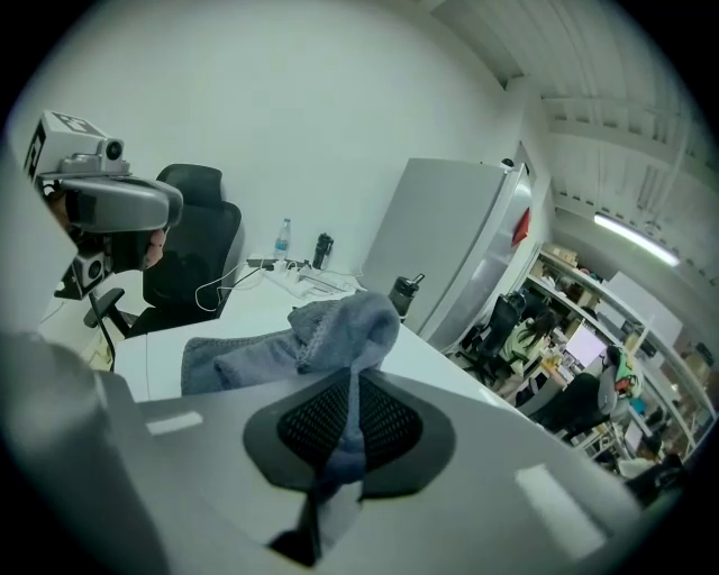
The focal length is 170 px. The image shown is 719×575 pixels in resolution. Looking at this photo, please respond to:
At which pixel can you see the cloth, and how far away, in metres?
(327, 331), 0.115 metres

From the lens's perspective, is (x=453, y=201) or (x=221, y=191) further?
(x=221, y=191)

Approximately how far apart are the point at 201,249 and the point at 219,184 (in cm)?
31.1

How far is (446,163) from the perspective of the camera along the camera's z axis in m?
0.572

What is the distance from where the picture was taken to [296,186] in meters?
0.735

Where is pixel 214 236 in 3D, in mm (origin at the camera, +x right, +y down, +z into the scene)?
(-671, -229, 633)

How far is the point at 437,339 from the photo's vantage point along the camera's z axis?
2.237 ft

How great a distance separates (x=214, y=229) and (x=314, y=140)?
624 millimetres

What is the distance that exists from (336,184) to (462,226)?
0.627 meters

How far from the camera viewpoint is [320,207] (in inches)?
32.63

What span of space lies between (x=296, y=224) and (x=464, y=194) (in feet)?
2.560

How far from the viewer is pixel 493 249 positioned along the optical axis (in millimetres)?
490

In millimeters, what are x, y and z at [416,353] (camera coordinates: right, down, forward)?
(72, 85, 197)

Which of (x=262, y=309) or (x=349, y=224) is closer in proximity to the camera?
(x=262, y=309)

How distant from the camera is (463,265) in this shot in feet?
1.733

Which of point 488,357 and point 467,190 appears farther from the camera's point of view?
point 488,357

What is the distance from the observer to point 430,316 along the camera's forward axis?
62.2cm

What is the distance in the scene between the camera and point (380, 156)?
77.5cm
